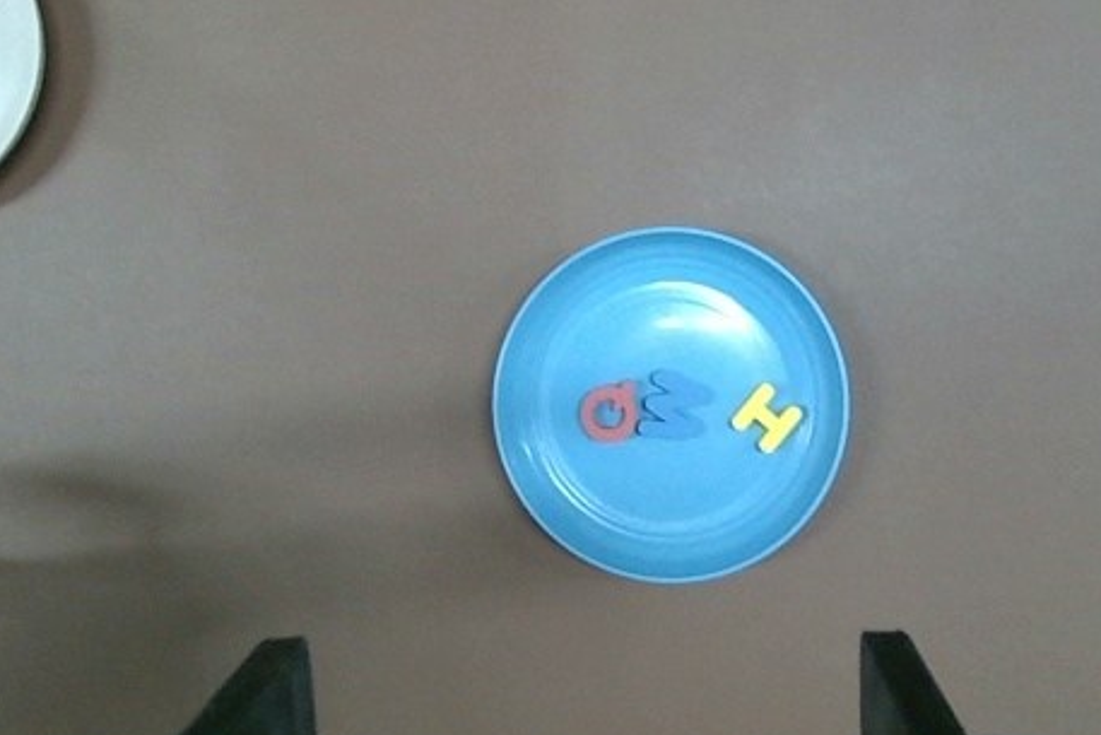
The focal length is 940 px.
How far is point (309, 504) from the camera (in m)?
0.55
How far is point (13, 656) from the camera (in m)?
0.56
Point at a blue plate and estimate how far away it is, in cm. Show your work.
Location: (670, 369)
Edges: (495, 406), (849, 406)
Span in the image = 849 - 495 = 354 px
Actual span ≈ 19.7 cm
Depth = focal length * actual span / span in the image = 940 * 19.7 / 354 = 52.3 cm
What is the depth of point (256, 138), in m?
0.55
